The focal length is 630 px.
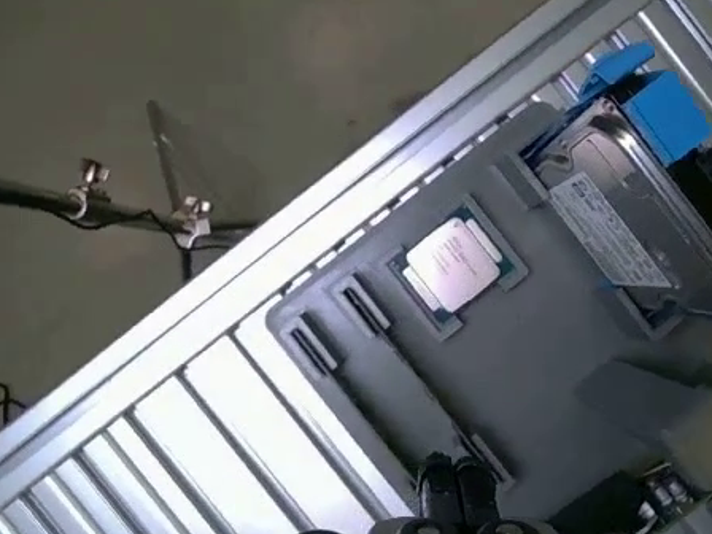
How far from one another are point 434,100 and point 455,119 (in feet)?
0.053

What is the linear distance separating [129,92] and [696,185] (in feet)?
3.996

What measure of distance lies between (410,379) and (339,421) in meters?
0.049

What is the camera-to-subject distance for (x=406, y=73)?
3.970 ft

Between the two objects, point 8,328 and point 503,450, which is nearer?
point 503,450

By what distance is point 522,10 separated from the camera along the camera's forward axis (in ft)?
3.922

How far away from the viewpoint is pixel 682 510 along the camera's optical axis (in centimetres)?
26.9

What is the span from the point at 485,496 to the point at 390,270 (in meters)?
0.224

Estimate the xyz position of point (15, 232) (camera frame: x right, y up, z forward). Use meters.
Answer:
(-0.655, 0.065, 1.249)

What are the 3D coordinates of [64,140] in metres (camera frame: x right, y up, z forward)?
(-0.560, 0.243, 1.252)

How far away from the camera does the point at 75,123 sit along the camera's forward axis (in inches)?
49.31

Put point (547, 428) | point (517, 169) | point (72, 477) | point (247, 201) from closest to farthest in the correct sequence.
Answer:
point (517, 169), point (547, 428), point (72, 477), point (247, 201)

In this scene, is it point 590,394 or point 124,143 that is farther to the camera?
point 124,143

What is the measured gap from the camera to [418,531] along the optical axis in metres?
0.108

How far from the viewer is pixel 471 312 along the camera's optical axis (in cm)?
35.1

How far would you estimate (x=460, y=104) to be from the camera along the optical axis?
36.7cm

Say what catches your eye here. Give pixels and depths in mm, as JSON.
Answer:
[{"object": "blue-bracketed drive", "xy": [639, 208], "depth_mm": 231}, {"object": "processor chip", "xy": [453, 266], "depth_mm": 340}, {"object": "holder", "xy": [530, 382], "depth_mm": 348}]

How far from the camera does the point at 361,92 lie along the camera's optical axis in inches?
47.83
